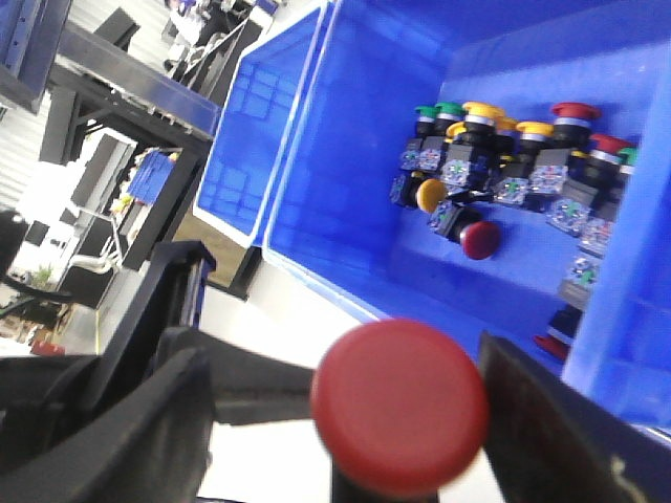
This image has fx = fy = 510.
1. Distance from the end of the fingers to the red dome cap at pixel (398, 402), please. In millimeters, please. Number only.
14
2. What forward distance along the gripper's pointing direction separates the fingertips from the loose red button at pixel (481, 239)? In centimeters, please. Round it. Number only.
35
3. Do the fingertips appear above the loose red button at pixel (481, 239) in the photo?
no
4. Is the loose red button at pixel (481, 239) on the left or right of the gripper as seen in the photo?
right
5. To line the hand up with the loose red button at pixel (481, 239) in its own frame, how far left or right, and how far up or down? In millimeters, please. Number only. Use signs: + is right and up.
[133, -97]
